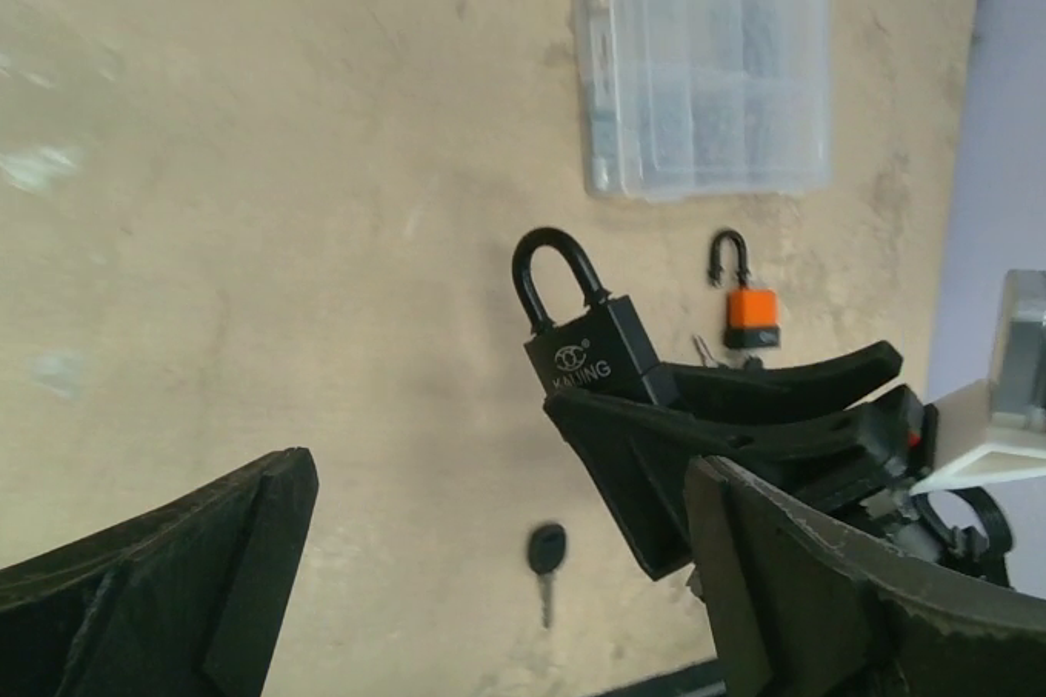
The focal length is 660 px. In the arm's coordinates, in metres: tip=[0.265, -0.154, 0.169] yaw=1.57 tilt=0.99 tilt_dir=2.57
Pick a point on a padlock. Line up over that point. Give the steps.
Padlock: at (592, 354)
Spot straight below the gripper: (262, 396)
Offset right in the image ≈ 0.100 m
Offset up in the image ≈ 0.019 m
Image right, in the arm's axes = (cos(yaw), sin(yaw)) = (cos(1.57), sin(1.57)) = (0.001, 1.000)
Image up, in the arm's axes = (-sin(yaw), cos(yaw)) = (-1.000, 0.001)
Move = offset right × image right + offset up × image up = 0.100 × (0.001, 1.000) + 0.019 × (-1.000, 0.001) = (-0.019, 0.100) m
Target = tip + move = (0.265, -0.154) + (-0.019, 0.100) = (0.246, -0.054) m
Distance to move = √((-0.019)² + 0.100²) = 0.102 m
Lined up before moving (within 0.02 m)? 0.102 ≥ 0.02, so no
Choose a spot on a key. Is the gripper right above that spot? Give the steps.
Key: at (548, 542)
Spot straight below the gripper: (262, 396)
Offset right in the image ≈ 0.157 m
Offset up in the image ≈ -0.094 m
Image right, in the arm's axes = (cos(yaw), sin(yaw)) = (cos(1.57), sin(1.57)) = (0.001, 1.000)
Image up, in the arm's axes = (-sin(yaw), cos(yaw)) = (-1.000, 0.001)
Move = offset right × image right + offset up × image up = 0.157 × (0.001, 1.000) + (-0.094) × (-1.000, 0.001) = (0.094, 0.157) m
Target = tip + move = (0.265, -0.154) + (0.094, 0.157) = (0.359, 0.003) m
Distance to move = √(0.094² + 0.157²) = 0.183 m
Lined up (within 0.02 m)? 0.183 ≥ 0.02, so no
